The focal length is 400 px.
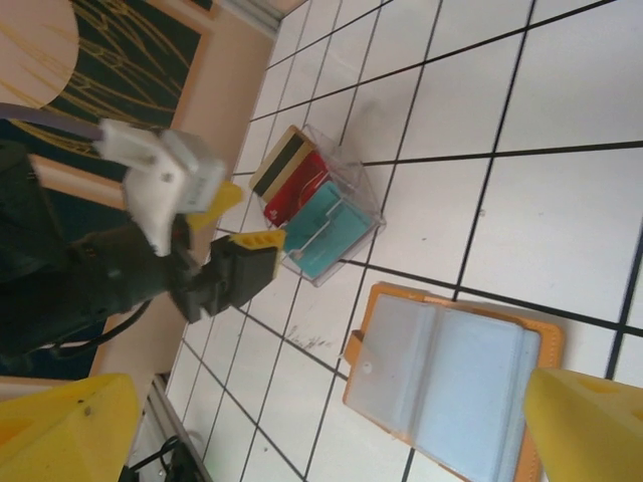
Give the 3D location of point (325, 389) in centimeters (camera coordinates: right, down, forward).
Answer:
(0.3, 13.2, 36.2)

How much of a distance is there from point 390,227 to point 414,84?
0.466 feet

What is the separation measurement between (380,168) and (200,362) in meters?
0.409

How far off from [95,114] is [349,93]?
443mm

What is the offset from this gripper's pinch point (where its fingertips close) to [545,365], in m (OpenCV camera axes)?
(0.120, 0.031, 0.122)

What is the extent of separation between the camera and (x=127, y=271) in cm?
26.3

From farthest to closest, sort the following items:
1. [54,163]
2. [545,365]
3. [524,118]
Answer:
[54,163]
[524,118]
[545,365]

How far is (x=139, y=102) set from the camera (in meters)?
0.678

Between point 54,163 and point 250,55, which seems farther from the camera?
point 250,55

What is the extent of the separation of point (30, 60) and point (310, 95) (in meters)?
0.435

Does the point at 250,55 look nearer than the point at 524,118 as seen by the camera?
No

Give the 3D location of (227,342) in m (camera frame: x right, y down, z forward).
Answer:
(-0.128, 0.134, 0.542)

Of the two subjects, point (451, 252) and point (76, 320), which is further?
point (451, 252)

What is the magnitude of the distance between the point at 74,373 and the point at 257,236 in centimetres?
56.9

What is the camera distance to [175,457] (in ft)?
1.786

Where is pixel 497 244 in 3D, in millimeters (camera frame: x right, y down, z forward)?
(118, 0, 265)

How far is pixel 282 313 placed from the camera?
1.485 feet

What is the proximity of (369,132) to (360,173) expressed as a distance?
0.049m

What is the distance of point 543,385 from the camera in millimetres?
85

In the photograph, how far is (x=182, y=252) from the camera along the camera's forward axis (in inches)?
10.60

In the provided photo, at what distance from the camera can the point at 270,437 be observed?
40.7cm

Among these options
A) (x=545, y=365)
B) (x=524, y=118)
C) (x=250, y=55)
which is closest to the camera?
(x=545, y=365)

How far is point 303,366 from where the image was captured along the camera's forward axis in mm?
395

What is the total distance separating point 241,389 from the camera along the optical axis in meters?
0.479

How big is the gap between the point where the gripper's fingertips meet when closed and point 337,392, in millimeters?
274

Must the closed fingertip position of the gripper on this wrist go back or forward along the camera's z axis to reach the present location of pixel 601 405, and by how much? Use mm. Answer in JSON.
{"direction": "back", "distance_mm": 23}

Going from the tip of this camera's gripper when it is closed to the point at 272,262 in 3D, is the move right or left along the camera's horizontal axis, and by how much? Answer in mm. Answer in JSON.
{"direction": "left", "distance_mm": 39}
